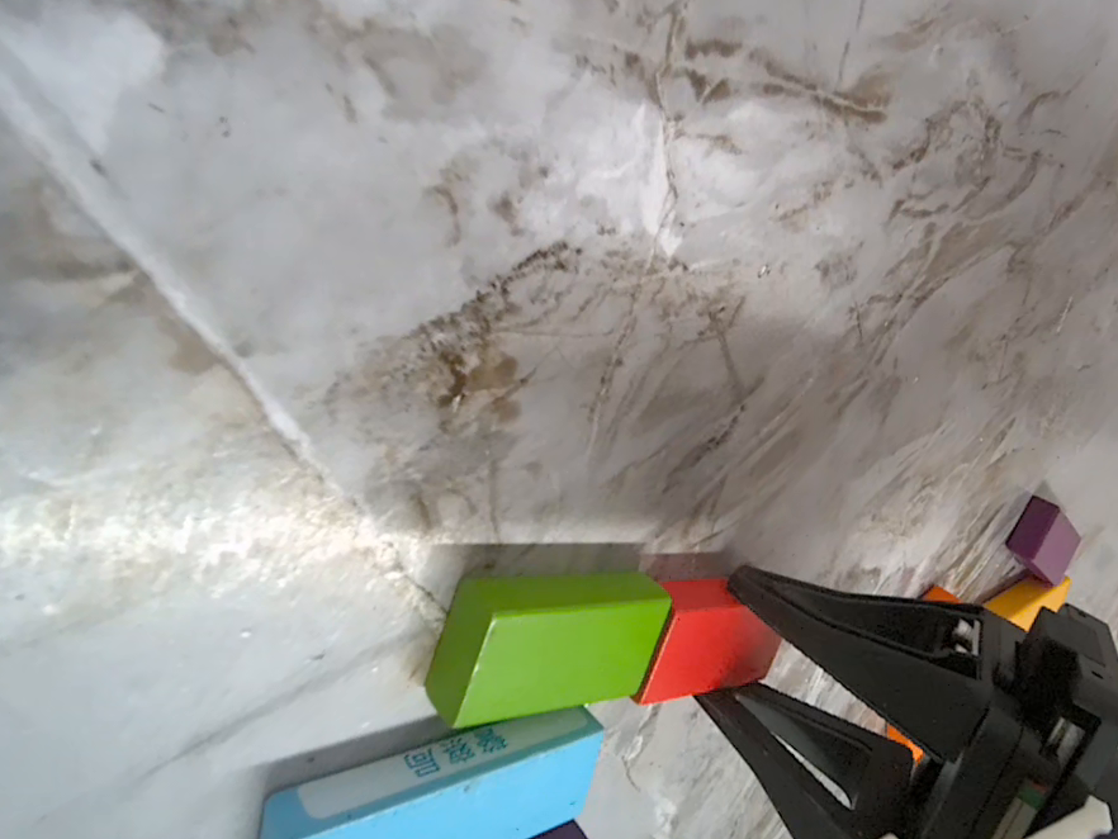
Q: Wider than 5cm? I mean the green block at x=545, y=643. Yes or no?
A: No.
